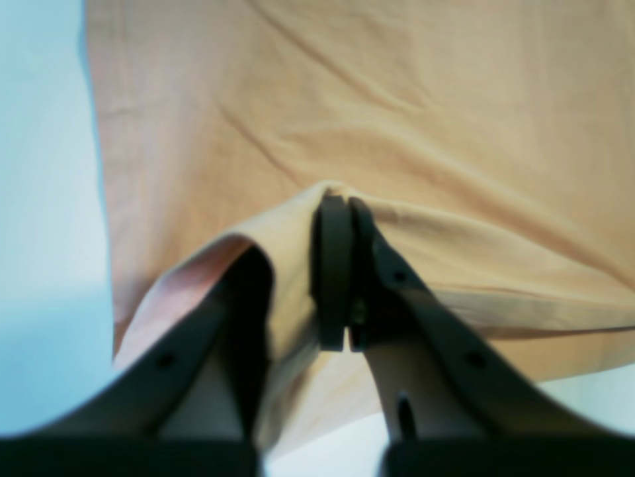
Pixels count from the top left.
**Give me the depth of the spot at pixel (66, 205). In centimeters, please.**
19.5 cm

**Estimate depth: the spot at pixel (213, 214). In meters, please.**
0.216 m

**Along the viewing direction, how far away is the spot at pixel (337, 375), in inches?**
7.4 in

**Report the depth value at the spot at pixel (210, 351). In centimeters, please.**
6.7 cm

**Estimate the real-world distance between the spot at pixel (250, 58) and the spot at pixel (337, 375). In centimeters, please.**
20.7 cm

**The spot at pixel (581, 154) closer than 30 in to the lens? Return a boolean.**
true

